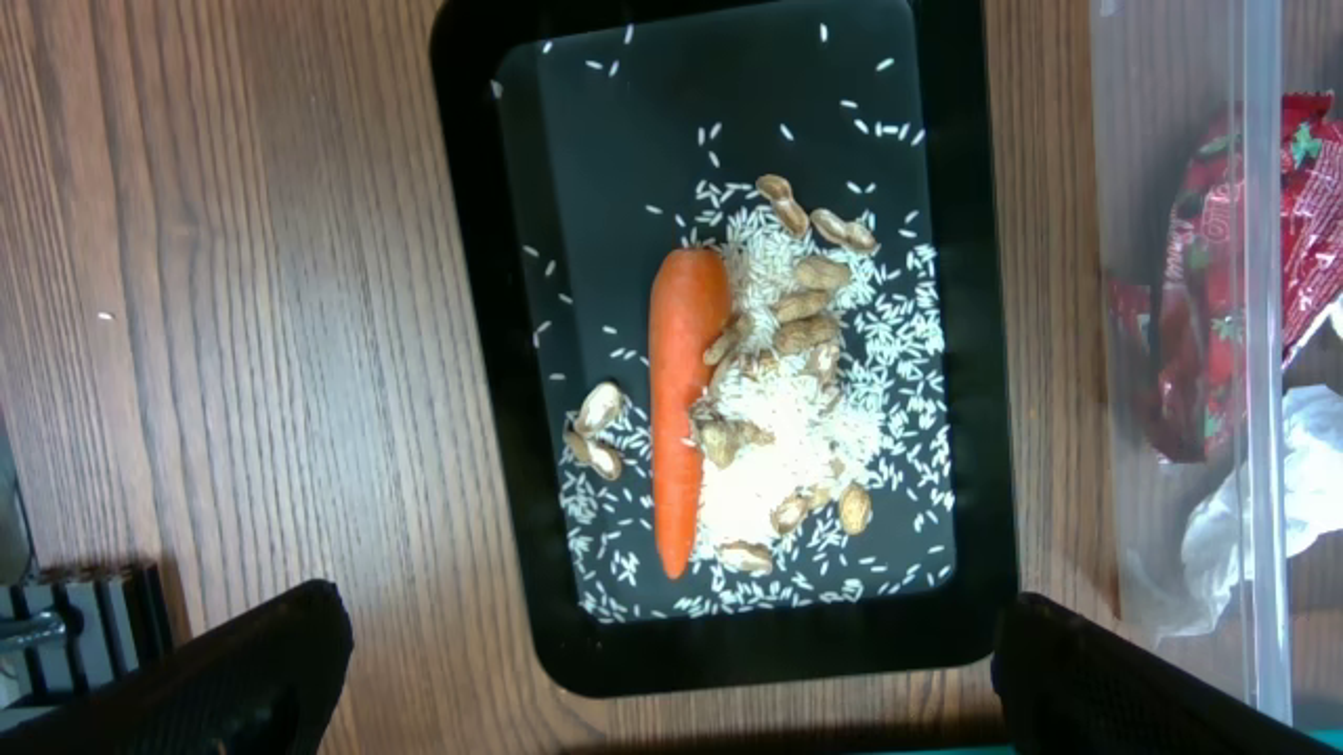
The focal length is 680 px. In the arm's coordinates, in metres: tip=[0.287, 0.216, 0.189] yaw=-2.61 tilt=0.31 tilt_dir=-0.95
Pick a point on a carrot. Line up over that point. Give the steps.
Carrot: at (693, 296)
Where the gripper would land: (684, 404)
Offset right in the picture ≈ 0.003 m
Offset up in the picture ≈ 0.041 m
Picture right, in the arm's axes = (cos(yaw), sin(yaw)) = (cos(-2.61), sin(-2.61)) = (-0.862, -0.507)
Picture up, in the arm's axes = (-sin(yaw), cos(yaw)) = (0.507, -0.862)
Move = offset right × picture right + offset up × picture up = 0.003 × (-0.862, -0.507) + 0.041 × (0.507, -0.862) = (0.018, -0.037) m
New position = tip + move = (0.287, 0.216) + (0.018, -0.037) = (0.305, 0.179) m
Distance to move = √(0.018² + (-0.037)²) = 0.041 m
Lined up before moving (within 0.02 m)? 0.041 ≥ 0.02, so no
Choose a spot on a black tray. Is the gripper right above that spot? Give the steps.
Black tray: at (920, 630)
Where the gripper would land: (684, 404)
Offset right in the picture ≈ 0.103 m
Offset up in the picture ≈ -0.100 m
Picture right, in the arm's axes = (cos(yaw), sin(yaw)) = (cos(-2.61), sin(-2.61)) = (-0.862, -0.507)
Picture up, in the arm's axes = (-sin(yaw), cos(yaw)) = (0.507, -0.862)
Move = offset right × picture right + offset up × picture up = 0.103 × (-0.862, -0.507) + (-0.100) × (0.507, -0.862) = (-0.139, 0.034) m
New position = tip + move = (0.287, 0.216) + (-0.139, 0.034) = (0.148, 0.250) m
Distance to move = √((-0.139)² + 0.034²) = 0.143 m
Lined up (within 0.02 m)? 0.143 ≥ 0.02, so no
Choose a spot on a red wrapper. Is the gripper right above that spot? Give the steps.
Red wrapper: at (1186, 401)
Where the gripper would land: (684, 404)
Offset right in the picture ≈ 0.177 m
Offset up in the picture ≈ 0.007 m
Picture right, in the arm's axes = (cos(yaw), sin(yaw)) = (cos(-2.61), sin(-2.61)) = (-0.862, -0.507)
Picture up, in the arm's axes = (-sin(yaw), cos(yaw)) = (0.507, -0.862)
Move = offset right × picture right + offset up × picture up = 0.177 × (-0.862, -0.507) + 0.007 × (0.507, -0.862) = (-0.149, -0.096) m
New position = tip + move = (0.287, 0.216) + (-0.149, -0.096) = (0.138, 0.120) m
Distance to move = √((-0.149)² + (-0.096)²) = 0.177 m
Lined up (within 0.02 m)? 0.177 ≥ 0.02, so no
